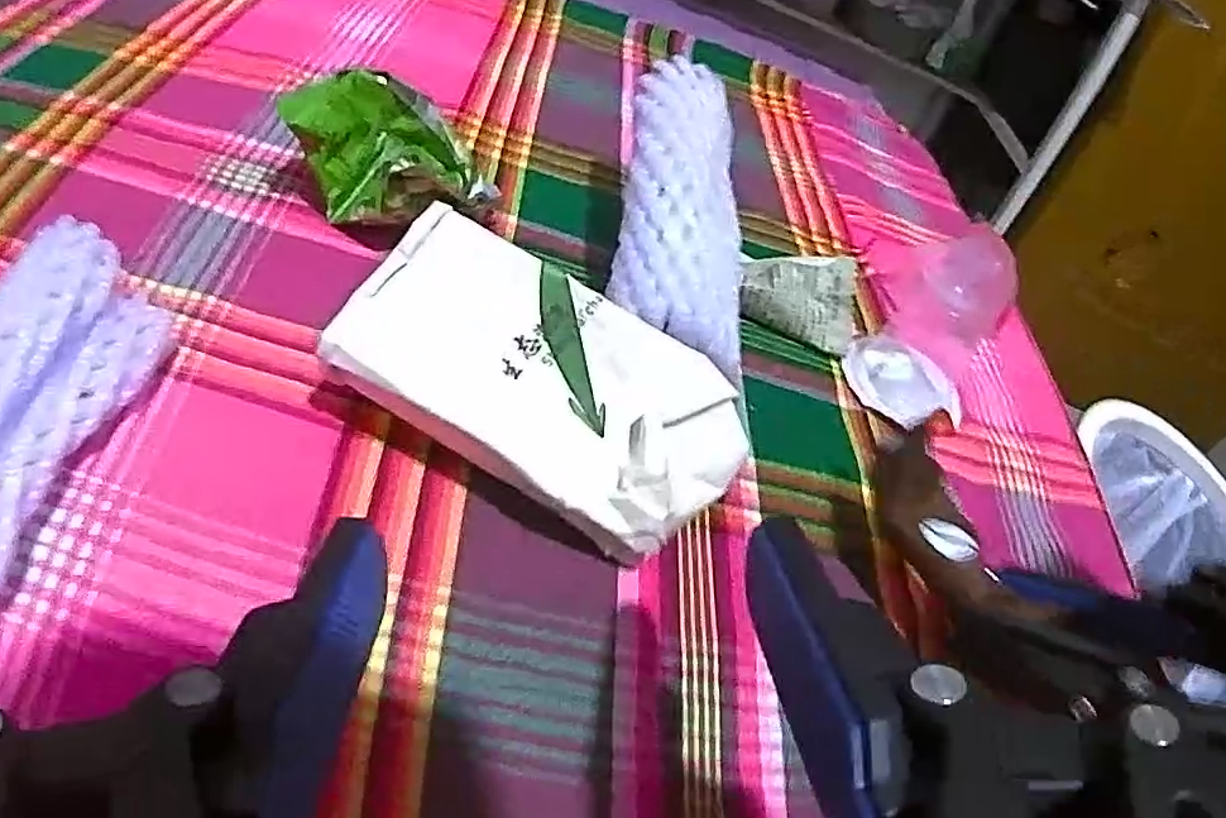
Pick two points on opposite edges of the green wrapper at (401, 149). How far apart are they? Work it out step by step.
Real span ≈ 4.5 cm
Opposite edges: (314, 191), (452, 125)
Span in pixels = √((452 - 314)² + (191 - 125)²) = 153 px
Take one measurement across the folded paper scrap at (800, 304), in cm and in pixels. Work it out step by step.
Real span ≈ 2.9 cm
Opposite edges: (800, 257), (800, 343)
Span in pixels = 343 - 257 = 86 px
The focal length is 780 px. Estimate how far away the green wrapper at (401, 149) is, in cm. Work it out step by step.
Distance = focal length · real span / span in pixels = 780 · 4.5 / 153 = 22.9 cm
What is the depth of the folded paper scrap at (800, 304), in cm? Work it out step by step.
Distance = focal length · real span / span in pixels = 780 · 2.9 / 86 = 26.3 cm
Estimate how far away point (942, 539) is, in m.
0.168
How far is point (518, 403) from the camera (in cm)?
16.0
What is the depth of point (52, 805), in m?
0.059
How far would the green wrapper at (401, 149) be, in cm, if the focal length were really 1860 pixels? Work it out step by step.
Distance = focal length · real span / span in pixels = 1860 · 4.5 / 153 = 54.7 cm
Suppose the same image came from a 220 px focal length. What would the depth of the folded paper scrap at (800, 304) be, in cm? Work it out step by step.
Distance = focal length · real span / span in pixels = 220 · 2.9 / 86 = 7.4 cm
